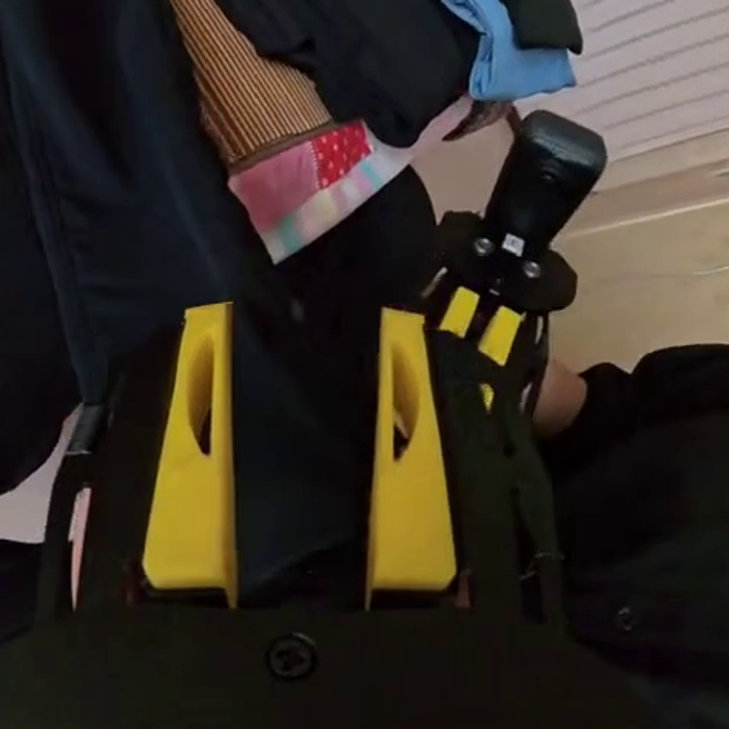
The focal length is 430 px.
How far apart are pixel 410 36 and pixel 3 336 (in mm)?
552

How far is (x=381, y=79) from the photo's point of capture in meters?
0.44

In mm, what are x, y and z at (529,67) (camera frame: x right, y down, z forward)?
(277, -460, 565)

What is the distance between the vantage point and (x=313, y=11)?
1.282 feet

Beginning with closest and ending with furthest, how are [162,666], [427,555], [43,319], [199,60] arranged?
[162,666] < [427,555] < [43,319] < [199,60]

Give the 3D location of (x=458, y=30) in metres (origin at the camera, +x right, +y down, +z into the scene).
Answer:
(0.151, -0.476, 0.507)

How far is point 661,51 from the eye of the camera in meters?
1.71

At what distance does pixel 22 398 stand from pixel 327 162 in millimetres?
406

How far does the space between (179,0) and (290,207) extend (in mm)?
269

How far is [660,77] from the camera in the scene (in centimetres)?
183.7

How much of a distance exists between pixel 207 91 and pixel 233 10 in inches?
4.86

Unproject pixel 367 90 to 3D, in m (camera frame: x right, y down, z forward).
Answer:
(0.011, -0.320, 0.447)

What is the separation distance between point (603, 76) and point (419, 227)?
245.5 cm

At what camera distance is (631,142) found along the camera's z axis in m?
2.25

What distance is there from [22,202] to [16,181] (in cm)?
1.7

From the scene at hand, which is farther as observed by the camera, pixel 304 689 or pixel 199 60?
pixel 199 60

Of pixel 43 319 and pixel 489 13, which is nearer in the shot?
pixel 43 319

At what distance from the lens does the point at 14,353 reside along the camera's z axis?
24.0 cm

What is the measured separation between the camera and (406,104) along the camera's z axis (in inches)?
17.87

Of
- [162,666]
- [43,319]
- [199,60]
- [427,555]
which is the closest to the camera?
[162,666]

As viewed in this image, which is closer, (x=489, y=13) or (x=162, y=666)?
(x=162, y=666)

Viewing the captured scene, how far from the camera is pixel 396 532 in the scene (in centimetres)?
7.2

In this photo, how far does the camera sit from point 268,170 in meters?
0.41
